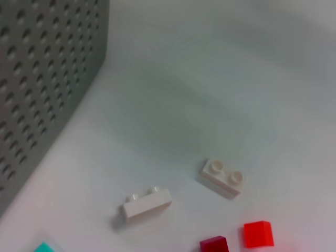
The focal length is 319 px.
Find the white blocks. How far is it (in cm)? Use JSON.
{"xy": [147, 203], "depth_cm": 20.9}
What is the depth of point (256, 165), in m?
0.249
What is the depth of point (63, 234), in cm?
20.4
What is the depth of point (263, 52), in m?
0.301
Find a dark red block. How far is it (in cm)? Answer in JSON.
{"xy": [215, 243], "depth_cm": 20.6}
